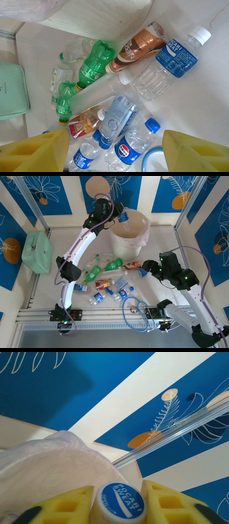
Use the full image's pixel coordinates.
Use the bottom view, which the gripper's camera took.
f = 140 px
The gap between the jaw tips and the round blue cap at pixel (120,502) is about 0.023 meters.
